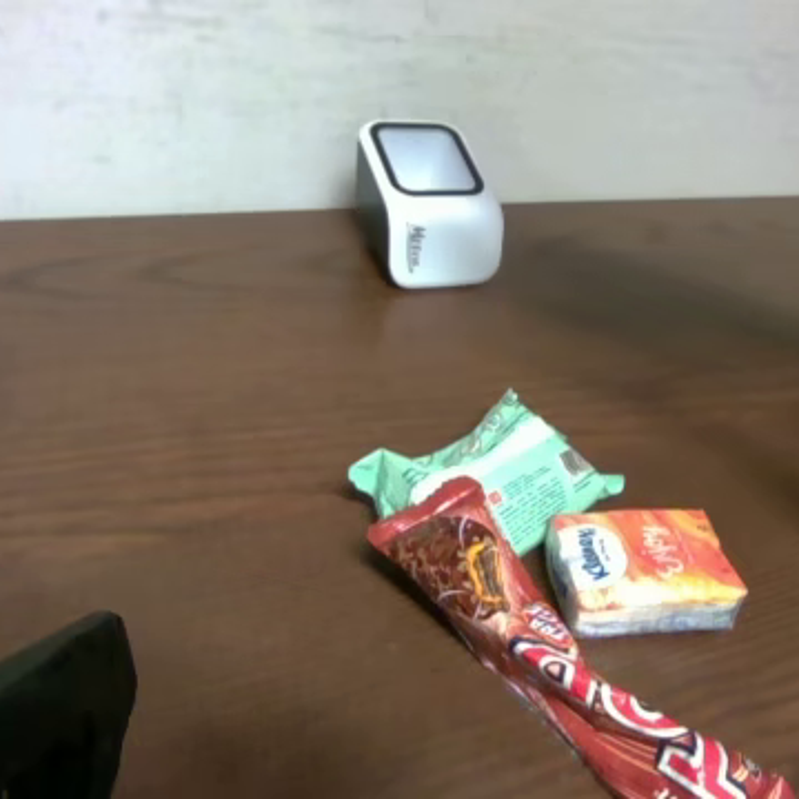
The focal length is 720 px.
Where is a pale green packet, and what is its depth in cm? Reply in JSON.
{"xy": [538, 478], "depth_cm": 33.3}
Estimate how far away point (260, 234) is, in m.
0.567
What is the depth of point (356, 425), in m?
0.393
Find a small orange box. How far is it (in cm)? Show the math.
Location: (646, 578)
Edge pixels: (552, 576), (731, 567)
Apparent size = √((731 − 552)² + (576 − 567)²) = 179 px
True size ≈ 7.6 cm
Depth = focal length × true size / apparent size = 720 × 7.6 / 179 = 30.6 cm
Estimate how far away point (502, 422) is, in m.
0.356
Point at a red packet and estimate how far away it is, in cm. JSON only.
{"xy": [651, 757], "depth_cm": 24.1}
